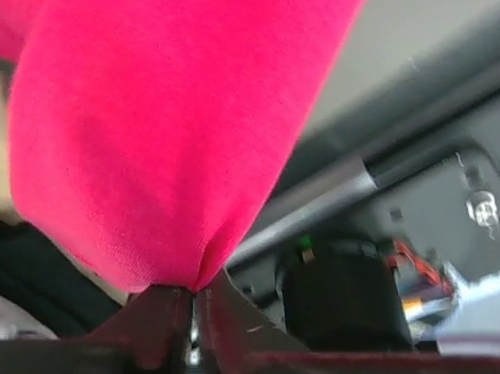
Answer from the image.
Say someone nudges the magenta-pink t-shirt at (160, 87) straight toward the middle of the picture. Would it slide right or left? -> right
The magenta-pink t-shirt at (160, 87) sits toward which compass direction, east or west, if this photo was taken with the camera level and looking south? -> east
